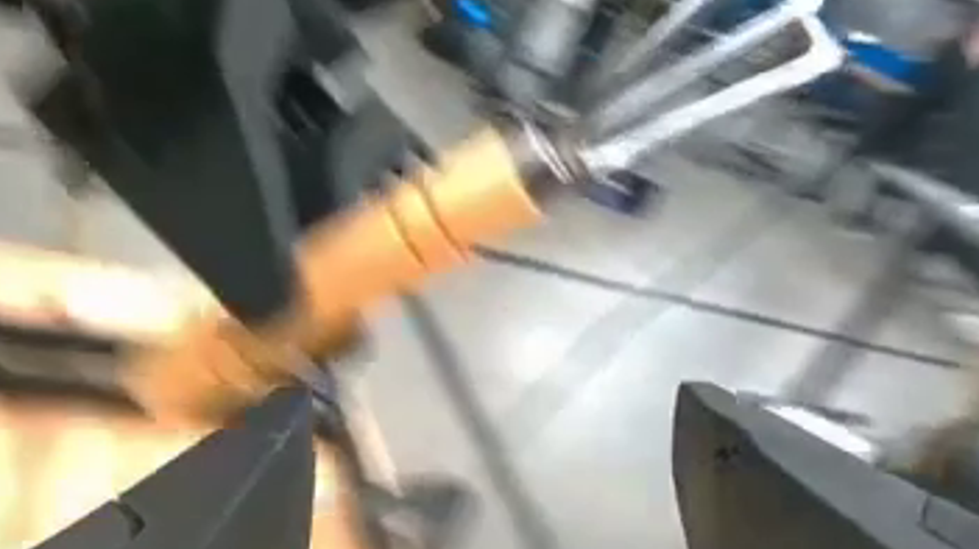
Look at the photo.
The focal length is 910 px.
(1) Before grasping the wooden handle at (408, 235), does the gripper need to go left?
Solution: Yes
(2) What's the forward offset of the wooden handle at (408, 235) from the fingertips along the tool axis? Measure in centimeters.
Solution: In the gripper's forward direction, the gap from the tips to the wooden handle at (408, 235) measures 6 cm.
